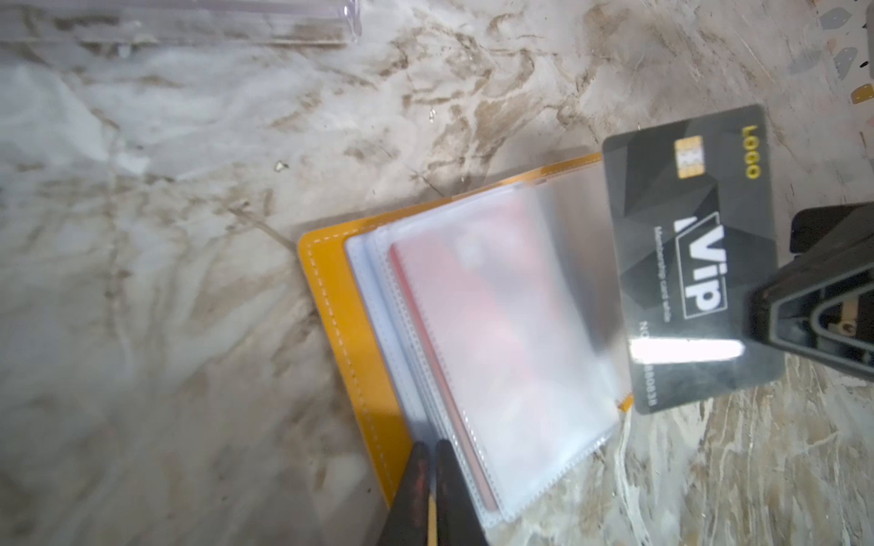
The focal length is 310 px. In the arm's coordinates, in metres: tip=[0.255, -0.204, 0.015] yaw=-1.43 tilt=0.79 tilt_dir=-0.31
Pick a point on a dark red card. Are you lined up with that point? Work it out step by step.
Dark red card: at (473, 307)
Spot straight below the gripper: (418, 458)
Gap right in the image ≈ 0.015 m
Gap up in the image ≈ 0.045 m
Image right, in the arm's axes = (cos(yaw), sin(yaw)) = (cos(-1.43), sin(-1.43)) = (0.140, -0.990)
Image up, in the arm's axes = (-sin(yaw), cos(yaw)) = (0.990, 0.140)
Move = gap right × image right + gap up × image up = 0.015 × (0.140, -0.990) + 0.045 × (0.990, 0.140) = (0.047, -0.009) m
New position = tip + move = (0.255, -0.204) + (0.047, -0.009) = (0.302, -0.213) m
Distance to move = √(0.047² + (-0.009)²) = 0.048 m
Lined up (within 0.02 m)? 0.048 ≥ 0.02, so no
